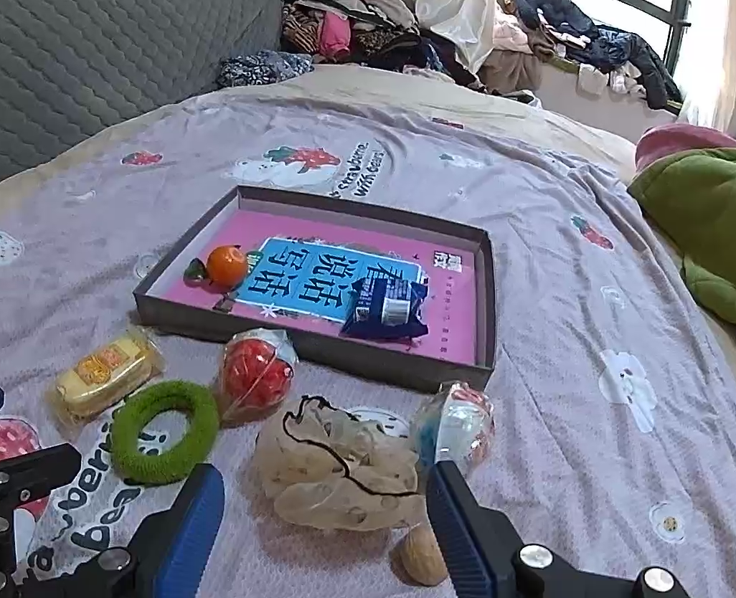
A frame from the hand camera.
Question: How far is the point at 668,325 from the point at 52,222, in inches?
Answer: 30.7 in

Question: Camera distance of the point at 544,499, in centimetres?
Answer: 25.5 cm

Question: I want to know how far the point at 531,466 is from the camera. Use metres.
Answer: 0.276 m

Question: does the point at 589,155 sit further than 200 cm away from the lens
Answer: no

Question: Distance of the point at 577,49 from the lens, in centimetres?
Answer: 224.9 cm

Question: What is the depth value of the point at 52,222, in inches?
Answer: 18.1 in

